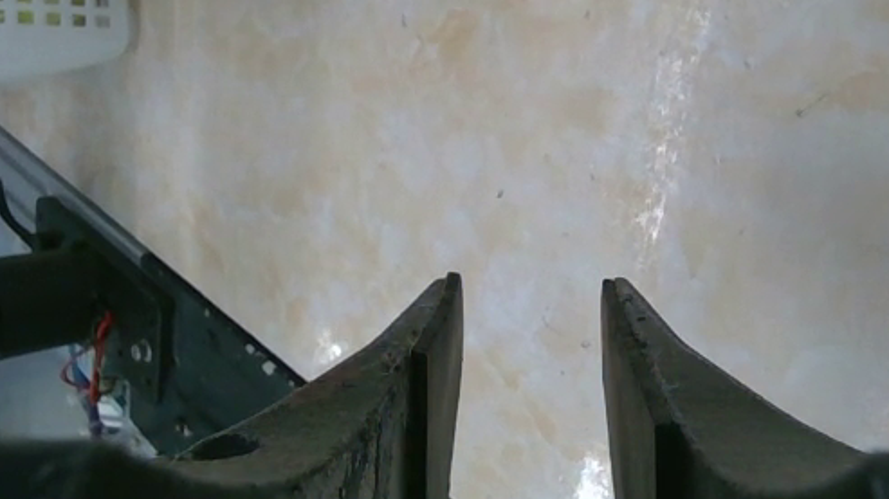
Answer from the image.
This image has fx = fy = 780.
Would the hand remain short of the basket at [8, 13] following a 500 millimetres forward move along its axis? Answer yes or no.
No.
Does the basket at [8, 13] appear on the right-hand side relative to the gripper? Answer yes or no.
No.
